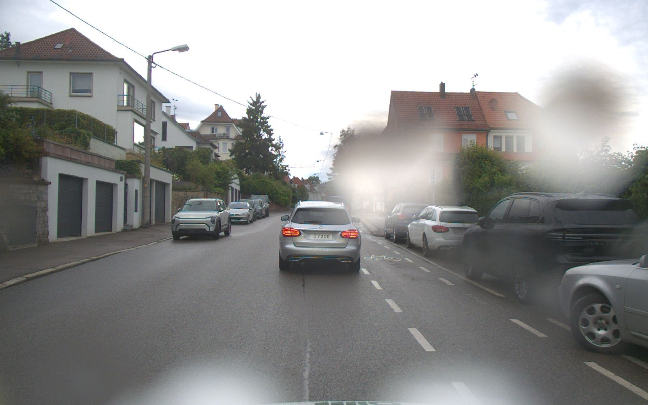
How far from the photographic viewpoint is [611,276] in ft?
18.4

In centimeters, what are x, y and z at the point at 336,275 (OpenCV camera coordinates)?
(14, 147, 1103)

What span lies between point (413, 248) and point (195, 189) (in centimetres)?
2613

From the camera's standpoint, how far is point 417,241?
17251mm

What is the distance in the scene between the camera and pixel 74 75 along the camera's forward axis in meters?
40.4

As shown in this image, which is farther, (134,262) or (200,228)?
(200,228)

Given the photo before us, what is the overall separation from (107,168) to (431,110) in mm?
41641

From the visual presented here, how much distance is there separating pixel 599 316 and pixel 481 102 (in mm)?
55940

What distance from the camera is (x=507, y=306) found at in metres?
8.29

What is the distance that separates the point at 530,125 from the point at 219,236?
141 ft

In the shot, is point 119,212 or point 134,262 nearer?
point 134,262

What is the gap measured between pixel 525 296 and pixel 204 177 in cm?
3927

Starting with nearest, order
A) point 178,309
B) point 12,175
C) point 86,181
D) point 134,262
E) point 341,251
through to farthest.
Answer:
1. point 178,309
2. point 341,251
3. point 134,262
4. point 12,175
5. point 86,181

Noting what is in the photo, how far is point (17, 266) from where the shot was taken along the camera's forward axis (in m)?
12.1

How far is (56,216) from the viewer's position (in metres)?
17.9

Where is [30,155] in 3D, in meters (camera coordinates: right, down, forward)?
(-9.01, -1.26, 16.41)

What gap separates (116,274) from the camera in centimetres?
1170

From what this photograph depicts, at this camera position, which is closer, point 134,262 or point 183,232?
point 134,262

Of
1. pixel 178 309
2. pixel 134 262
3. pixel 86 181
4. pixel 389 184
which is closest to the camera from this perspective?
pixel 178 309

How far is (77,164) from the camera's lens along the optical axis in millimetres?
19320

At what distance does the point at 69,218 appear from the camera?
62.8ft

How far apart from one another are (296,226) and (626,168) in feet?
25.8

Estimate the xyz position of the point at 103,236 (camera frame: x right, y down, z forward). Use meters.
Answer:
(-8.65, 1.35, 20.83)
